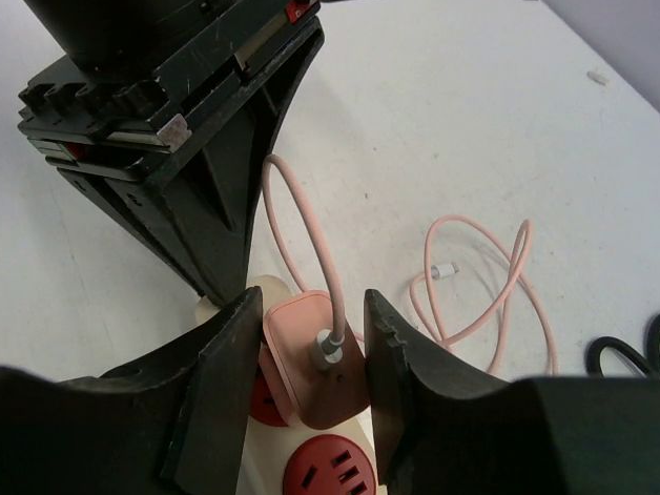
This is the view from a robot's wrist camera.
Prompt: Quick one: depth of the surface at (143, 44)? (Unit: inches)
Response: 4.1

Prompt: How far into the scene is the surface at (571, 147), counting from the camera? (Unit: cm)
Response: 34.7

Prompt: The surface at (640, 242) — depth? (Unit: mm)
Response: 315

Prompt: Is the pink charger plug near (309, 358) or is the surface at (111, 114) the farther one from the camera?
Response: pink charger plug near (309, 358)

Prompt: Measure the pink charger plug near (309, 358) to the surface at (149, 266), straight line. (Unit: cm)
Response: 10.6

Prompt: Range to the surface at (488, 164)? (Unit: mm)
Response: 306

